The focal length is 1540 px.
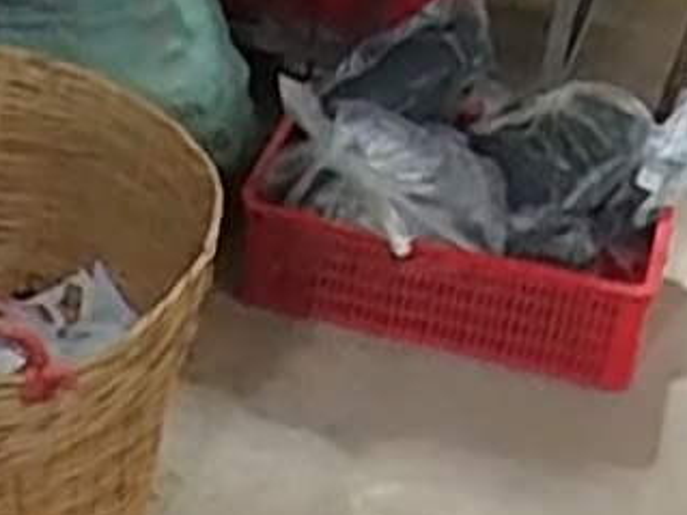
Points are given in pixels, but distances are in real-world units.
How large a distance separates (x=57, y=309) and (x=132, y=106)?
1.162ft

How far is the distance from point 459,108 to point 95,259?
950 millimetres

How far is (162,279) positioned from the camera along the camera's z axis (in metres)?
2.15

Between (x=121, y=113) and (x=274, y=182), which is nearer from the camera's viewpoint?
(x=121, y=113)

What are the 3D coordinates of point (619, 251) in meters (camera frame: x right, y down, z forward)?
(0.428, -0.010, 2.412)

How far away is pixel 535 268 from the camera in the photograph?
233.7 cm

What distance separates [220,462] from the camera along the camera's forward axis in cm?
208.9

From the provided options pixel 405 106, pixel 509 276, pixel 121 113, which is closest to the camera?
pixel 121 113

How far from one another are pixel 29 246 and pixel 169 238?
0.665 ft

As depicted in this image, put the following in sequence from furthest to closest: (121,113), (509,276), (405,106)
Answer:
1. (405,106)
2. (509,276)
3. (121,113)

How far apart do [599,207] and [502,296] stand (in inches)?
7.91

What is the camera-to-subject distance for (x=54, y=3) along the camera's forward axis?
2124mm

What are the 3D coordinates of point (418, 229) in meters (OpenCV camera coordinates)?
(0.114, -0.042, 2.333)

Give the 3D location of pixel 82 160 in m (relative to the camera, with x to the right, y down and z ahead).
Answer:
(-0.354, -0.132, 2.081)

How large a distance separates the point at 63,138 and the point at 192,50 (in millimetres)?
344

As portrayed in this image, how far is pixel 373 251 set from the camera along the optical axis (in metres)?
2.39

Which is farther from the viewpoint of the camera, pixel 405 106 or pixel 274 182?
pixel 405 106

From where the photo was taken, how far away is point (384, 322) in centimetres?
248.4

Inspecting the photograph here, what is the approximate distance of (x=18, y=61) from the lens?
6.631 feet

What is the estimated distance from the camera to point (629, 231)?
242.9 cm

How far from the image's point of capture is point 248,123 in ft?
8.21

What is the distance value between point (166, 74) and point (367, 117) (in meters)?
0.33

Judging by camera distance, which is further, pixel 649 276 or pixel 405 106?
pixel 405 106
